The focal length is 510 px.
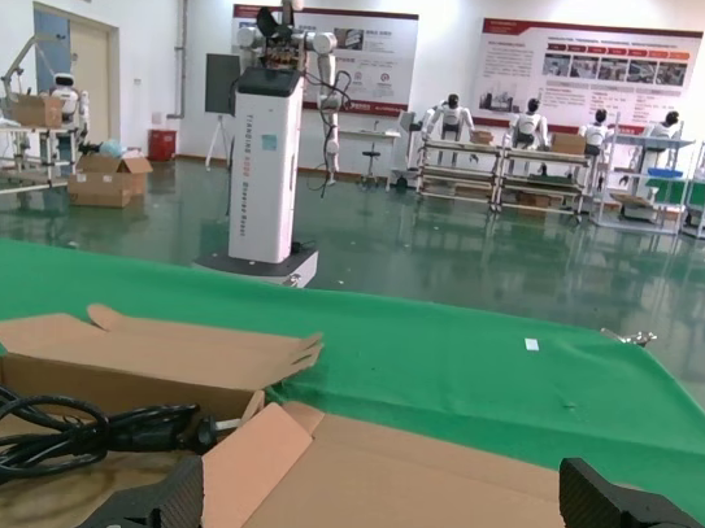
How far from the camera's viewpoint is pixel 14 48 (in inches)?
199.00

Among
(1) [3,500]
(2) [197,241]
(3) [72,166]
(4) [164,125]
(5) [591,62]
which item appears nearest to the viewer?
(1) [3,500]

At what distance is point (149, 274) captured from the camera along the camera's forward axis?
83.2cm

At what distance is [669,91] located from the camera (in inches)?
232.53

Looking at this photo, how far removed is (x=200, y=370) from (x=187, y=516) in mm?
362

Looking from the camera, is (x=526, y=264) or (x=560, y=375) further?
(x=526, y=264)

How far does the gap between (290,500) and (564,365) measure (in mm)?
419

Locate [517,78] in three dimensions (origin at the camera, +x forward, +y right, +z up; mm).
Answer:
(6191, 2010, 2267)

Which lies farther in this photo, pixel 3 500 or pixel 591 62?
pixel 591 62

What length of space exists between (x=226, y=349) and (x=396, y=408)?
0.209 metres

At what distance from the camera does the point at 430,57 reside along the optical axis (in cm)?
630.9

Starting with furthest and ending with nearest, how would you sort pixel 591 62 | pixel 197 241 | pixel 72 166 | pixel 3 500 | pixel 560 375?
pixel 591 62 → pixel 72 166 → pixel 197 241 → pixel 560 375 → pixel 3 500

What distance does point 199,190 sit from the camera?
5.670 metres

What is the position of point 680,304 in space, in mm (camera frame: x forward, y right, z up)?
(3409, 2193, -269)

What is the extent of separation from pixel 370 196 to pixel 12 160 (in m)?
3.709

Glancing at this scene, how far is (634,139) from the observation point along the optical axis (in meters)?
5.587

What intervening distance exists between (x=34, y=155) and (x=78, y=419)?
5.649m

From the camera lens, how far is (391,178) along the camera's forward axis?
6.543 m

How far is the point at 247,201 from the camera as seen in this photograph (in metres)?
2.558

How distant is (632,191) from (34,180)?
637.4 cm

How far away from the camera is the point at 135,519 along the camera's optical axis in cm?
11.8

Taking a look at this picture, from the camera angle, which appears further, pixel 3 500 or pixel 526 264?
pixel 526 264

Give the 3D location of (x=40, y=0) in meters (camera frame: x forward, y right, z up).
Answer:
(5.174, -3.262, 2.761)
